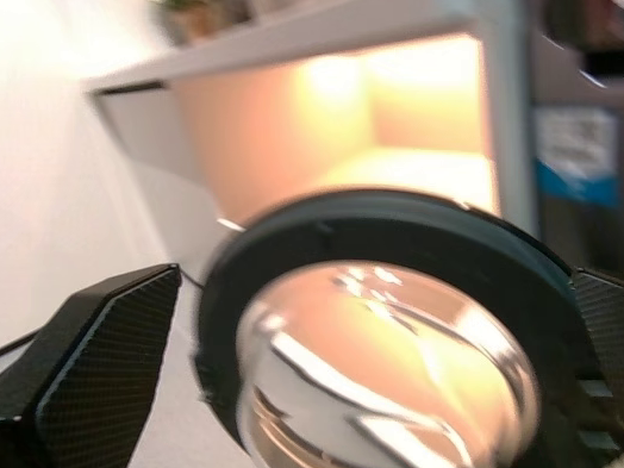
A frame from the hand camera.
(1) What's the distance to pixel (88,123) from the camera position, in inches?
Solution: 59.2 inches.
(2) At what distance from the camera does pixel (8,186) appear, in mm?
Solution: 1453 millimeters.
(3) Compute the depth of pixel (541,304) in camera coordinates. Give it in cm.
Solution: 36.5 centimeters.
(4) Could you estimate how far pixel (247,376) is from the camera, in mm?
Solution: 440 millimeters.
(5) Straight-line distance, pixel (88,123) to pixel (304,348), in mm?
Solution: 1383 millimeters.
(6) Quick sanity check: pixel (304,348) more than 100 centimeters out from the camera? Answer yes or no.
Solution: No.
